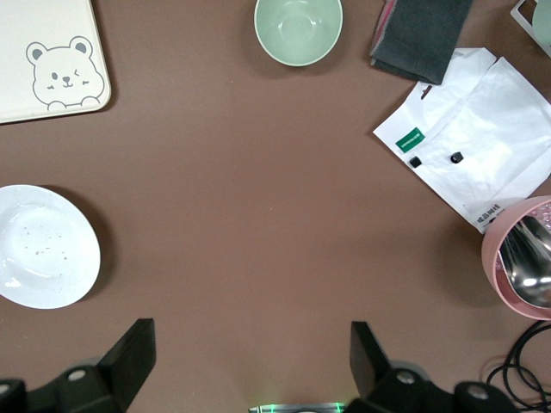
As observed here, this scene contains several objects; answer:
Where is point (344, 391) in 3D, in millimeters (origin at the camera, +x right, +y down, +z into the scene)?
(135, 370, 664)

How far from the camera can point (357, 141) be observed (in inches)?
21.36

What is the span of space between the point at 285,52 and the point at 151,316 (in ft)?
1.716

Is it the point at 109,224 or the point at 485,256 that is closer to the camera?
the point at 485,256

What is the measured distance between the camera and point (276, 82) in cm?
52.2

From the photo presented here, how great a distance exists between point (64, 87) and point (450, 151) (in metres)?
0.629

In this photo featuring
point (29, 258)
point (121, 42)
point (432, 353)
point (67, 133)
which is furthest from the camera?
point (432, 353)

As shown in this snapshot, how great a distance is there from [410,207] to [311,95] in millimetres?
252

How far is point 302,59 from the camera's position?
0.489 meters

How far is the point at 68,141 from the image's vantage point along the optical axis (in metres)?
0.550

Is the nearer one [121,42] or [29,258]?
[121,42]

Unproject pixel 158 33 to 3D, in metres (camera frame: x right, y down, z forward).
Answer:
(-0.183, -0.267, 0.508)

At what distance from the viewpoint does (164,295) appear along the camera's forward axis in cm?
61.8

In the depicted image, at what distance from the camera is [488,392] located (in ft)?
0.308

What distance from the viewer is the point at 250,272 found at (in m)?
0.604

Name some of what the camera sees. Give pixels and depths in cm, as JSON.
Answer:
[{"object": "plate", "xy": [42, 248], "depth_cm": 59.2}]

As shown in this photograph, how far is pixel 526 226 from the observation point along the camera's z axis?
513 mm

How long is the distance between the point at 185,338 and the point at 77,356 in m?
0.225
